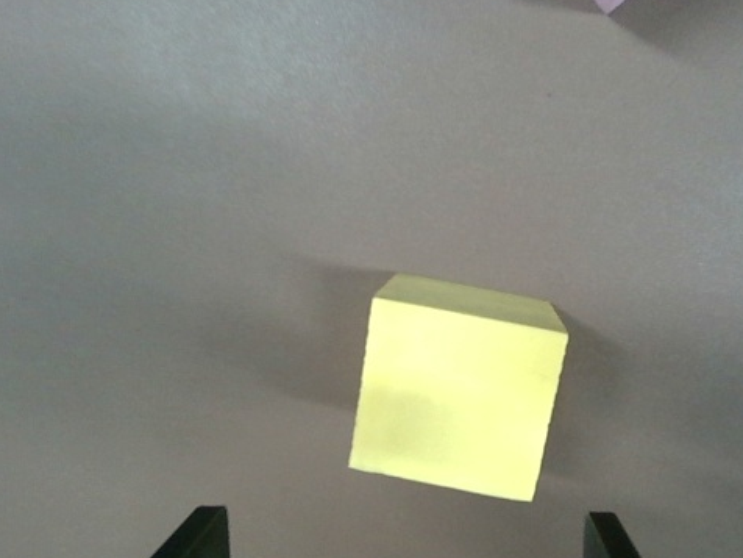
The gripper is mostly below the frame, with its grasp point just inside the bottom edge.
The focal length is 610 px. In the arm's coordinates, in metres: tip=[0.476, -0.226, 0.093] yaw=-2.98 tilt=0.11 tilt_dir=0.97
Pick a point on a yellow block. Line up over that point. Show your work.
Yellow block: at (459, 407)
Where the gripper would land: (423, 477)
Gap right in the picture ≈ 0.012 m
Gap up in the picture ≈ 0.024 m
Picture right, in the arm's axes = (cos(yaw), sin(yaw)) = (cos(-2.98), sin(-2.98)) = (-0.987, -0.161)
Picture up, in the arm's axes = (-sin(yaw), cos(yaw)) = (0.161, -0.987)
Move = gap right × picture right + gap up × picture up = 0.012 × (-0.987, -0.161) + 0.024 × (0.161, -0.987) = (-0.008, -0.026) m
New position = tip + move = (0.476, -0.226) + (-0.008, -0.026) = (0.468, -0.252) m
Distance to move = √((-0.008)² + (-0.026)²) = 0.027 m
Lined up already (within 0.02 m)? 0.027 ≥ 0.02, so no
